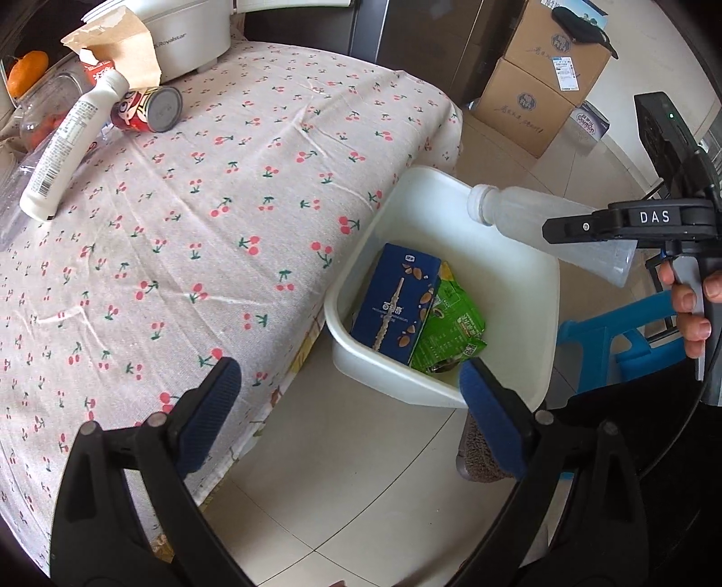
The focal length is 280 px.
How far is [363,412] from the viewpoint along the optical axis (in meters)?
0.41

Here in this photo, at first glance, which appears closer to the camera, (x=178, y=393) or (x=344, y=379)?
(x=178, y=393)

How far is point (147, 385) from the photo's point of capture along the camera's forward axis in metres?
0.12

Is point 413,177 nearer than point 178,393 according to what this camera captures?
No

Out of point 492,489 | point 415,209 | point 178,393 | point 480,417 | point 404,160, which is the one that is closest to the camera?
point 480,417

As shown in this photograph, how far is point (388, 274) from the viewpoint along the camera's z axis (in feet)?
1.24

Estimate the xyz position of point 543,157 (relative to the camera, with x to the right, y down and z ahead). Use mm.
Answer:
(804, -526, 855)

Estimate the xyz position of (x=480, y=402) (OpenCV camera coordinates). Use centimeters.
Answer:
(4.7, 4.3, 8.5)

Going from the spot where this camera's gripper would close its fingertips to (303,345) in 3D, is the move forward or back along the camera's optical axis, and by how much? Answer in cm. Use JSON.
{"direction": "forward", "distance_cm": 7.2}

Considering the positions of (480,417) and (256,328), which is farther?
(256,328)

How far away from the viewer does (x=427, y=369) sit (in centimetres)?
37.0

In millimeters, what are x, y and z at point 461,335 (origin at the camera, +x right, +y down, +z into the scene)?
(154, 70, 355)

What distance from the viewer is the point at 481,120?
86.4cm

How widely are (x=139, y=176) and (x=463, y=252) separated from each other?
39.2 centimetres

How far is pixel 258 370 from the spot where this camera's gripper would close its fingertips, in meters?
0.05

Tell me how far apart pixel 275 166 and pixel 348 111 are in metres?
0.10

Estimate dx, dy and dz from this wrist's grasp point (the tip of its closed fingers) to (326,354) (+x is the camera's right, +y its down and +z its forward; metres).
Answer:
(-0.037, 0.079, 0.312)

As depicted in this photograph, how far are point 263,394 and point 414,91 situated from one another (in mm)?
350

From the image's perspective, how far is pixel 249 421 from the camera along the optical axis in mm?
164

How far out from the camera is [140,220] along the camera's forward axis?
16.2 cm

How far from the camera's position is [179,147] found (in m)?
0.20

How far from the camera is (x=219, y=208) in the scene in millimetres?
172

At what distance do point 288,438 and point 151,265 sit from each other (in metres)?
0.35

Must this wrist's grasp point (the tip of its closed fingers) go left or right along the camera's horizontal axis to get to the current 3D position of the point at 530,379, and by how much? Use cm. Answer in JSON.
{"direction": "right", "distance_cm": 17.3}

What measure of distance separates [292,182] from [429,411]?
41.8 centimetres

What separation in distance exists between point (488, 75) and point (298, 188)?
1.13 m

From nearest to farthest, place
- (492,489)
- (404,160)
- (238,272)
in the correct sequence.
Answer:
(238,272) → (404,160) → (492,489)
